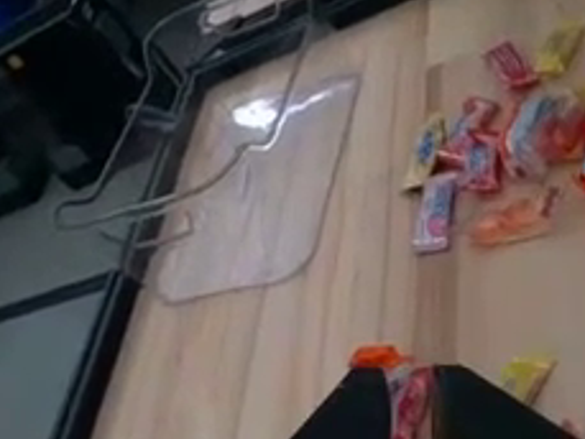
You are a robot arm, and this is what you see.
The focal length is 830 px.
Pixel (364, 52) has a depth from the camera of 0.72 m.
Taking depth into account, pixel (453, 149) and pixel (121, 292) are 0.28 m apart.
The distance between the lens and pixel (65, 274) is 2.52 m.
